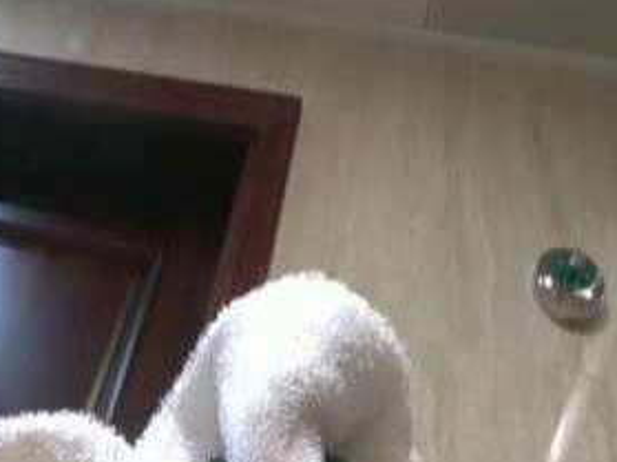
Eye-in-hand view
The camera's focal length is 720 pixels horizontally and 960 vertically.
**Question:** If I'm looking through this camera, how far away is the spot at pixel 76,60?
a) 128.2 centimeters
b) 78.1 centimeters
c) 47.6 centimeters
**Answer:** a

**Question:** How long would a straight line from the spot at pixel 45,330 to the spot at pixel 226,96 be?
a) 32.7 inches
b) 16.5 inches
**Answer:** b

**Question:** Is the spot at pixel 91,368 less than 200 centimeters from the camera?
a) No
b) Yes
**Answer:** b

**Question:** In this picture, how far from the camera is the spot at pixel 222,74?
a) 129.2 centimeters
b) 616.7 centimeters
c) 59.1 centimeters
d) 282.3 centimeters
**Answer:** a

